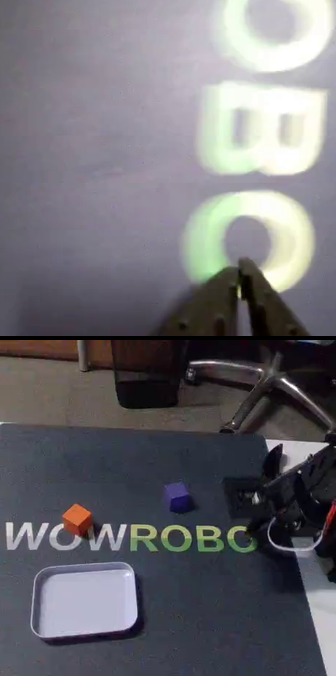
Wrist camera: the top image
Q: Find the true width of the green lettering near x=265, y=140. Use mm.
A: 39
Q: How big is the green lettering near x=265, y=140 along its longest side in mm?
A: 58
